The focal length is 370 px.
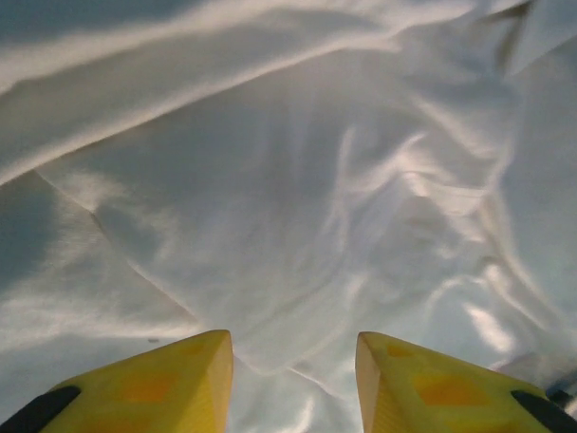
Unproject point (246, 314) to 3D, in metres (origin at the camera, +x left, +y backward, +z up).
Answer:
(0.018, -0.159, -0.042)

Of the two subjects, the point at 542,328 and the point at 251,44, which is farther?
the point at 542,328

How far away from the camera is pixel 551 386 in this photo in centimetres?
40.5

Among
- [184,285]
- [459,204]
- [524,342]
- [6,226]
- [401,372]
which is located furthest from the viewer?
[524,342]

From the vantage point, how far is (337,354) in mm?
183

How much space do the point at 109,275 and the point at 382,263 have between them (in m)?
0.134

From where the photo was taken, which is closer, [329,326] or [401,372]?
[401,372]

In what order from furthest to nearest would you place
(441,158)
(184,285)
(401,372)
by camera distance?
(441,158)
(184,285)
(401,372)

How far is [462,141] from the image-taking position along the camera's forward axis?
176 mm

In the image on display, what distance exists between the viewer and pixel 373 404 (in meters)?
0.076

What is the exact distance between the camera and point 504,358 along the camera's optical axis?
1.042ft

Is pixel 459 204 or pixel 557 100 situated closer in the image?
pixel 459 204

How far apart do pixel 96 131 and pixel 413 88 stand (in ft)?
0.458

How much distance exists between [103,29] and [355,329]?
17.1 centimetres

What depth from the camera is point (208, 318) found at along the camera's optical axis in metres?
0.149

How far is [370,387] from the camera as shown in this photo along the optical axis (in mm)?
79

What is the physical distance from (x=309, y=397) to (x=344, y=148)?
13.0 cm

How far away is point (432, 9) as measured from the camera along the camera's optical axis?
0.447 ft

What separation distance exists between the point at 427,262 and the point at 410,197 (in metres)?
0.048

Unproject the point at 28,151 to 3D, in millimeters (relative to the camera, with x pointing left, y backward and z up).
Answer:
(74, -105, 19)

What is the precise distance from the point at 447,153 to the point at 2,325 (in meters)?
0.187

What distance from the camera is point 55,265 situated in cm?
11.5

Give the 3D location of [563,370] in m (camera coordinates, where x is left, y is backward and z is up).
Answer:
(-0.309, -0.411, -0.173)
